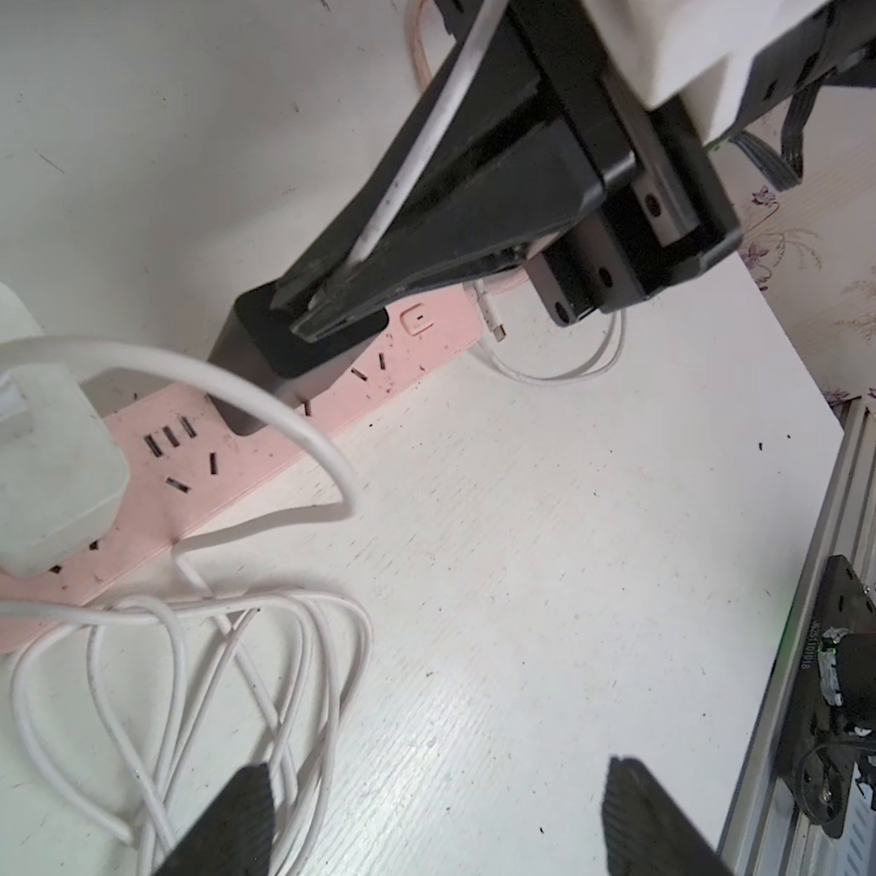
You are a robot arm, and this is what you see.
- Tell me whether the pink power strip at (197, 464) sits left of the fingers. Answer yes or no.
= Yes.
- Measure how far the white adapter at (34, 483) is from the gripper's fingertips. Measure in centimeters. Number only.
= 10.4
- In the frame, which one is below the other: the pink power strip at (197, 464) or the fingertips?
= The fingertips.
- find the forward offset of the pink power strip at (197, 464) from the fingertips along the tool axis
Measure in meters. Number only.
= 0.116
